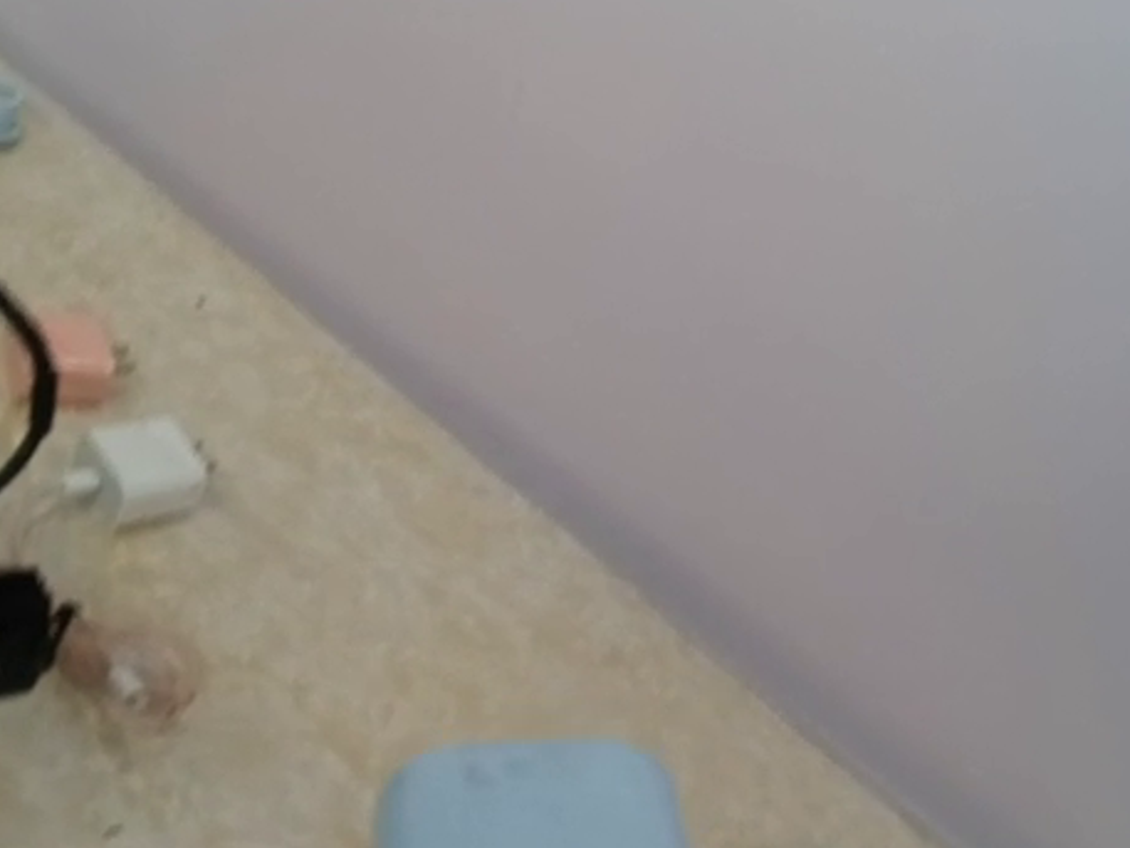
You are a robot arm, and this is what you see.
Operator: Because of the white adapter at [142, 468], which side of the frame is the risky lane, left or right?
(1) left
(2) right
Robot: 1
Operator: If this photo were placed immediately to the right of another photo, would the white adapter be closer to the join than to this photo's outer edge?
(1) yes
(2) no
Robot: 1
